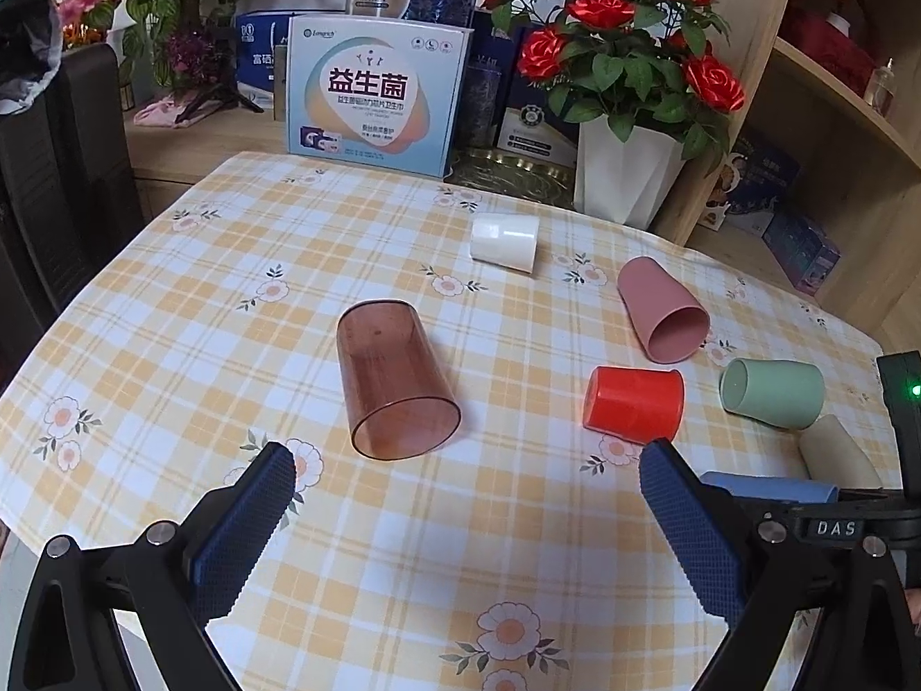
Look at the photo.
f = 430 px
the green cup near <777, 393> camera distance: 0.33 m
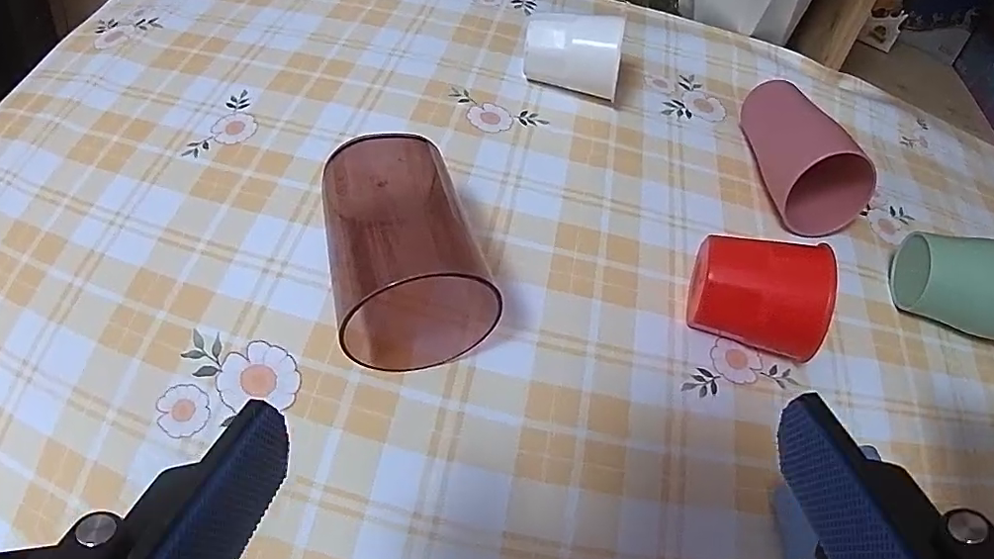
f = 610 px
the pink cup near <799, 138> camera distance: 0.37 m
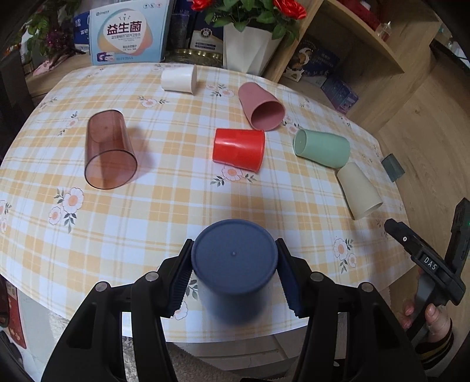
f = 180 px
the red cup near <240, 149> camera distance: 0.24 m
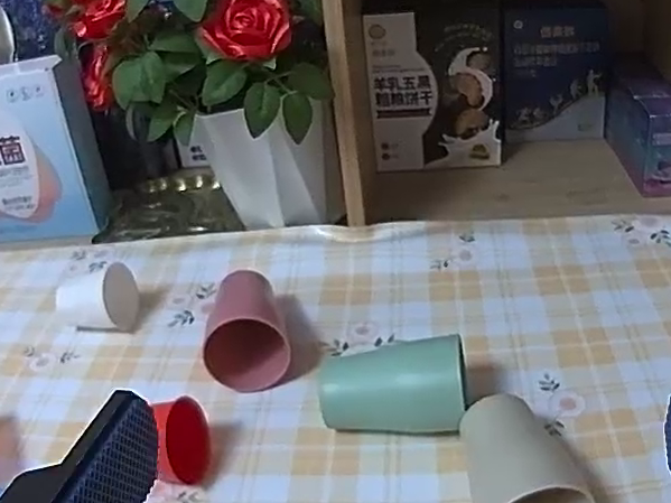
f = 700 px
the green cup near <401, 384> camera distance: 0.49 m
